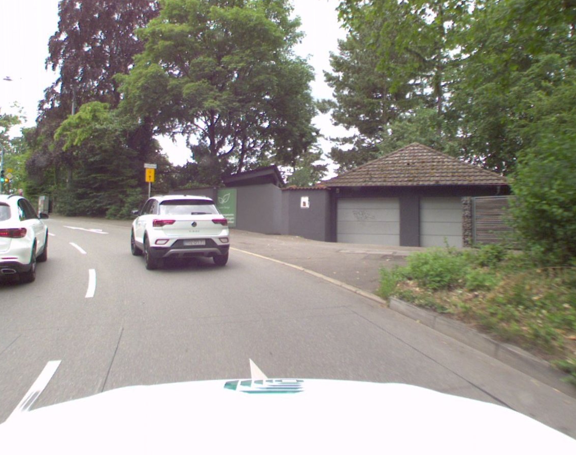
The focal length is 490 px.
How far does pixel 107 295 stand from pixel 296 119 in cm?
1870

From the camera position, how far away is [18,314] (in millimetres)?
6436

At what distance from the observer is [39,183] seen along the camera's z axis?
118 ft

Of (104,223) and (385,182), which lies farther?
(104,223)

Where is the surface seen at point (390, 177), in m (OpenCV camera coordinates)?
(3.95, -2.00, 19.72)

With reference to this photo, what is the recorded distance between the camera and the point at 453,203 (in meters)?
19.2

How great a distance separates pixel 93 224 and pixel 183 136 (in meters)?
16.0

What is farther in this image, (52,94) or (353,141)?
(52,94)

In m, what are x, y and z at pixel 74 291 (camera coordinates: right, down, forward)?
(-3.51, 1.02, 7.91)

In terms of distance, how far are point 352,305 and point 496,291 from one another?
6.25 feet

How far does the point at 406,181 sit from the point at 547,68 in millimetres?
8265

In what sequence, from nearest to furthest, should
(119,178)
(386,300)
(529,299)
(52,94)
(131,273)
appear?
(529,299) → (386,300) → (131,273) → (119,178) → (52,94)

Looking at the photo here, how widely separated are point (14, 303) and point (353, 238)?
48.5ft

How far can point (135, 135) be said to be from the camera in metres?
35.0

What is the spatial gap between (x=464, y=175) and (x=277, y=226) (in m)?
7.61

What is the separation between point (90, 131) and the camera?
26343mm

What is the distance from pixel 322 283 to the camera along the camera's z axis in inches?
335

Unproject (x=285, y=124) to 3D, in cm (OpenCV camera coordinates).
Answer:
(-23, -560, 2652)

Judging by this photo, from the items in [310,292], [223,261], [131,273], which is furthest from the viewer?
[223,261]

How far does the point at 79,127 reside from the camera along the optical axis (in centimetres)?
2808

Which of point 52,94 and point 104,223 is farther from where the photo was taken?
point 52,94

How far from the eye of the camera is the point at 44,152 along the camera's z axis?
3106 centimetres

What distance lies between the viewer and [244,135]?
1164 inches
